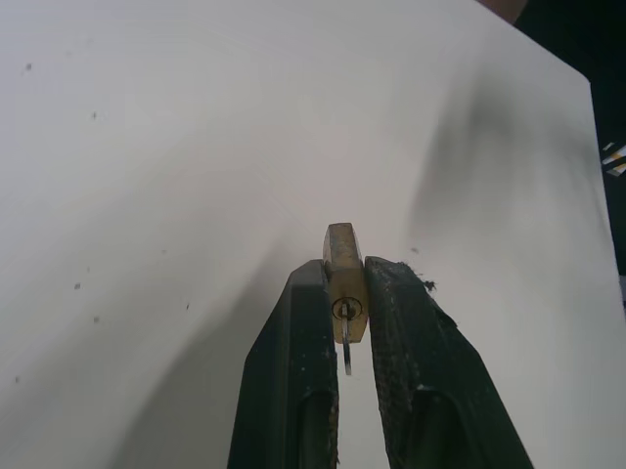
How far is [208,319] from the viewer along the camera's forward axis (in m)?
0.130

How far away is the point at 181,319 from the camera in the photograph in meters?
0.127

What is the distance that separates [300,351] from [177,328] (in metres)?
0.074

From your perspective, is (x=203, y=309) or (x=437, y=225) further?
(x=437, y=225)

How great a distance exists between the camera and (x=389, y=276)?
85 millimetres

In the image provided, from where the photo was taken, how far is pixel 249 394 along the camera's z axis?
0.201 ft

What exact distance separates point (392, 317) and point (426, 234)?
5.35 inches

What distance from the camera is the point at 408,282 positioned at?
81 millimetres

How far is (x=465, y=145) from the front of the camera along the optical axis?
26.7 cm

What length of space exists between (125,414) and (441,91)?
298mm

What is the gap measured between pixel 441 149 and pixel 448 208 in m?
0.053

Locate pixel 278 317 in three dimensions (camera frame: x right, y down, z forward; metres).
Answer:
(-0.007, 0.016, 0.076)

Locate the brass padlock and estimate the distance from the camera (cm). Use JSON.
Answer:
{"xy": [345, 284], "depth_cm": 9.5}

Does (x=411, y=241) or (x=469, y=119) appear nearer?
(x=411, y=241)

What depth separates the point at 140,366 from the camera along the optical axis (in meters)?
0.114

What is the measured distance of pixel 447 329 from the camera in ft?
0.227

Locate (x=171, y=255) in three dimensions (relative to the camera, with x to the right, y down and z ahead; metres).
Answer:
(-0.051, 0.007, 0.137)

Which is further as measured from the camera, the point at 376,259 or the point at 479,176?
the point at 479,176
